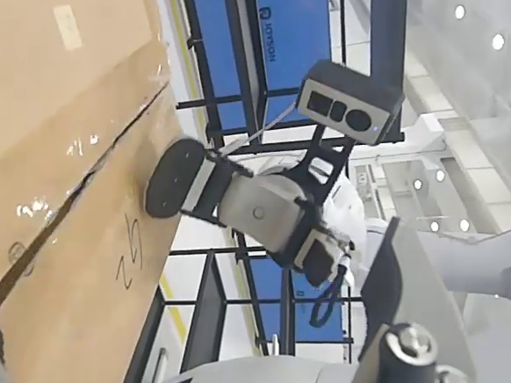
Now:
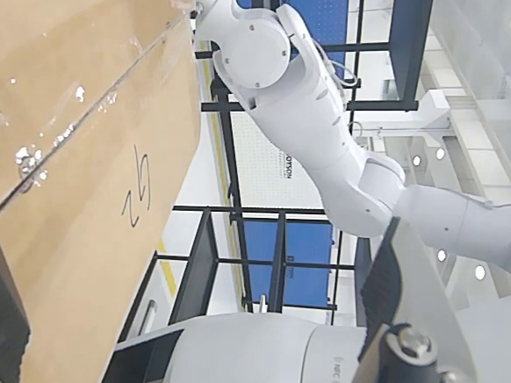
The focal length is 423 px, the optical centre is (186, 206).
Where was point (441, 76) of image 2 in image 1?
[431, 101]
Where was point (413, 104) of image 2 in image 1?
[400, 136]
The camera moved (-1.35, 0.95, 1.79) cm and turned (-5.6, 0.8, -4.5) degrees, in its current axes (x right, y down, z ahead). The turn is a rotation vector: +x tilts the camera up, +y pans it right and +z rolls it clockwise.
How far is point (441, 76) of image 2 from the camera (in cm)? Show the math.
In image 1: (431, 101)
Lens distortion: too large to triangulate
Depth ≈ 503.1 cm
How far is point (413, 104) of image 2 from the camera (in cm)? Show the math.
In image 1: (400, 136)
Lens distortion: too large to triangulate
Depth ≈ 98.3 cm
